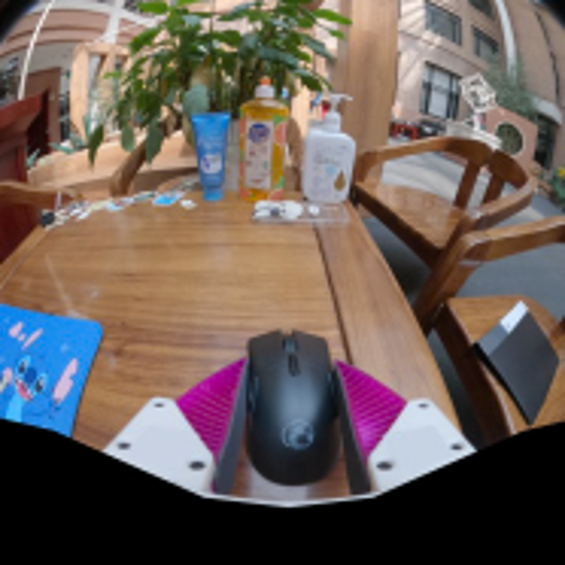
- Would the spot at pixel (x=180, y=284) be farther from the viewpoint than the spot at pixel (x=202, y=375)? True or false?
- true
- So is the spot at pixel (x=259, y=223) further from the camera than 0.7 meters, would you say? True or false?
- false
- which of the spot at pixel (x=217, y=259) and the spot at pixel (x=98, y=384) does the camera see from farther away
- the spot at pixel (x=217, y=259)
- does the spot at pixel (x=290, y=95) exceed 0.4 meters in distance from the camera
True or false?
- true
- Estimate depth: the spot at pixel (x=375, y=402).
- about 0.11 meters
